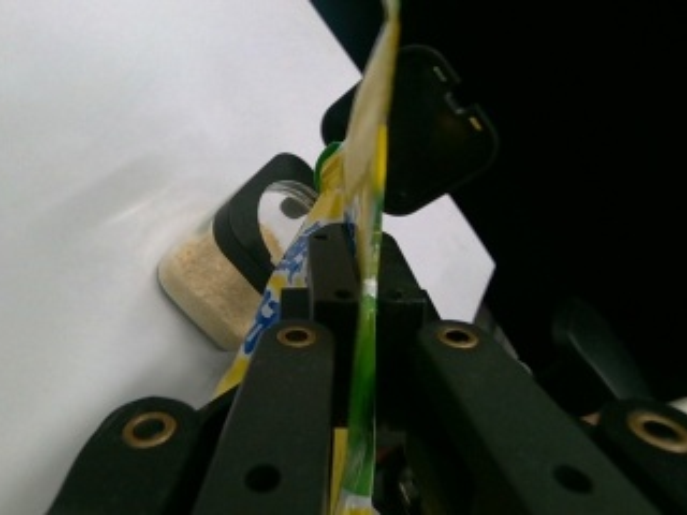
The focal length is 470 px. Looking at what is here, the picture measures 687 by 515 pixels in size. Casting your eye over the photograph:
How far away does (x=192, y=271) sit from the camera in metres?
0.235

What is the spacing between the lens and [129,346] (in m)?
0.230

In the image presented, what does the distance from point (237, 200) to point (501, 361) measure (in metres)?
0.162

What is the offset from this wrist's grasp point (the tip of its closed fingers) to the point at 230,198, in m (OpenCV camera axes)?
(-0.052, -0.029, 0.100)

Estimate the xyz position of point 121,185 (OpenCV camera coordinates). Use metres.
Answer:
(-0.128, -0.041, 0.257)

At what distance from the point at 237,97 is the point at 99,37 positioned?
10.2 cm

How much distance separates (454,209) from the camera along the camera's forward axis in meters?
0.520

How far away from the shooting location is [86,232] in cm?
23.4

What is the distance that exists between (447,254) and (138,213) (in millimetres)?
314

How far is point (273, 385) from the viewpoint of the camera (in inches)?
2.50

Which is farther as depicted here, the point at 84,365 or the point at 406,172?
the point at 406,172

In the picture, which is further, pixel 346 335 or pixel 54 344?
pixel 54 344

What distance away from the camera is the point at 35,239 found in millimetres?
215

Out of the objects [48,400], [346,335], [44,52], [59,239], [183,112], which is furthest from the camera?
[183,112]

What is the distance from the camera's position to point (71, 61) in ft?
0.859

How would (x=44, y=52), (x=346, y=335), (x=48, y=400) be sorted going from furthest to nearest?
(x=44, y=52) → (x=48, y=400) → (x=346, y=335)

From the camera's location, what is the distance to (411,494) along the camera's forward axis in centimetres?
17.7

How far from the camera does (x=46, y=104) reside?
0.242 m

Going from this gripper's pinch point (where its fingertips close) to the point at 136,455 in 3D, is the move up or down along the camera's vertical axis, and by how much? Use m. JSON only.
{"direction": "down", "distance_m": 0.021}

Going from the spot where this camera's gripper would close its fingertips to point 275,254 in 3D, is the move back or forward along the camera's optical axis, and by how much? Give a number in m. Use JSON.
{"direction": "forward", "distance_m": 0.102}

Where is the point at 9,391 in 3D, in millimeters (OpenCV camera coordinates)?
(-144, 58, 187)

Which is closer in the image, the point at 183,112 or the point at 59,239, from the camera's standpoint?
the point at 59,239

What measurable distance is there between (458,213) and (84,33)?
39.1 centimetres

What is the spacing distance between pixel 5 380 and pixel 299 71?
1.105 feet

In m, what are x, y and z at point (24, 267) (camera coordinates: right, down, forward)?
(-0.151, 0.005, 0.207)

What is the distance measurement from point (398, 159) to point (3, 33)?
0.745ft

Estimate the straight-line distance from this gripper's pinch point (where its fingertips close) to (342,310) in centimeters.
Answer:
3.0
